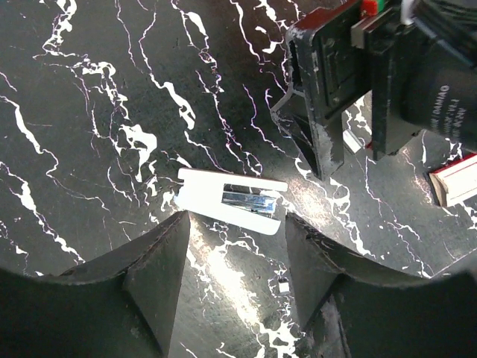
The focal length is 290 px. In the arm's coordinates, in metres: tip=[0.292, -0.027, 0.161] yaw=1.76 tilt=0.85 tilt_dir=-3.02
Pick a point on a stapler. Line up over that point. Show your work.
Stapler: at (232, 200)
Where the gripper would land: (227, 199)
Error right in the picture ≈ 0.006 m
Error up in the picture ≈ -0.001 m
Picture right, in the arm's axes = (cos(yaw), sin(yaw)) = (cos(1.76), sin(1.76)) = (-0.188, 0.982)
Picture up, in the arm's axes = (-sin(yaw), cos(yaw)) = (-0.982, -0.188)
Move = error right × picture right + error up × picture up = 0.006 × (-0.188, 0.982) + (-0.001) × (-0.982, -0.188) = (0.000, 0.006) m
Goal = tip + move = (0.292, -0.027) + (0.000, 0.006) = (0.292, -0.021) m
Distance to move = √(0.000² + 0.006²) = 0.006 m
Already lined up (within 0.02 m)? 0.006 < 0.02, so yes
